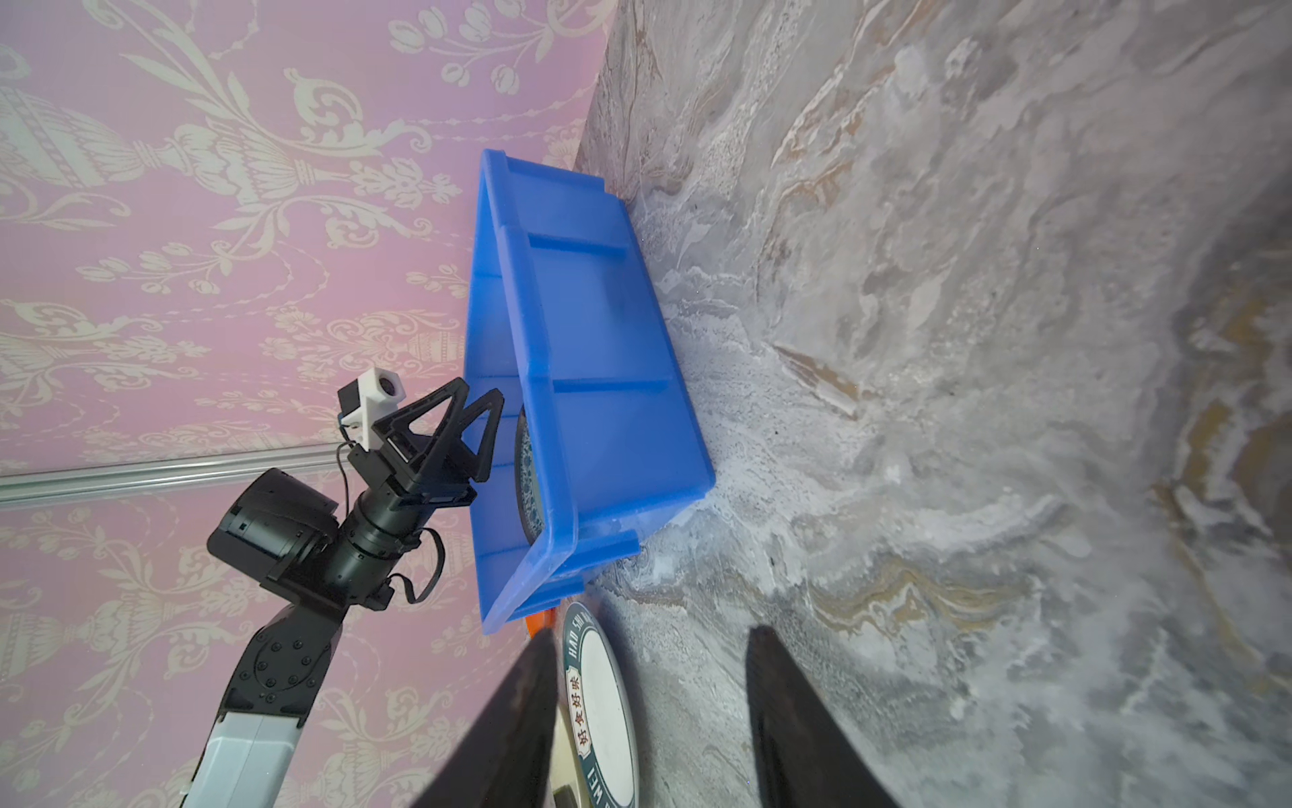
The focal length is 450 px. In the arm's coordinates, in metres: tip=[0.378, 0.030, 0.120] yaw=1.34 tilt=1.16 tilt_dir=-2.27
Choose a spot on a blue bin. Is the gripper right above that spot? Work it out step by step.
Blue bin: pixel (567, 334)
Where the gripper would land: (949, 558)
Gap right in the picture: about -0.160 m
Gap up in the picture: about 0.074 m
Picture right, in the arm's axes = (cos(yaw), sin(yaw)) = (cos(1.34), sin(1.34)) = (0.229, 0.973)
Picture up, in the arm's axes = (-sin(yaw), cos(yaw)) = (-0.973, 0.229)
Move = gap right * picture right + gap up * picture up = -0.160 * (0.229, 0.973) + 0.074 * (-0.973, 0.229) = (-0.109, -0.139) m
Target = tip + move = (0.378, 0.030) + (-0.109, -0.139) = (0.269, -0.109) m
Length of the move = sqrt((-0.109)^2 + (-0.139)^2) = 0.177 m
Lined up (within 0.02 m)? 0.177 >= 0.02, so no
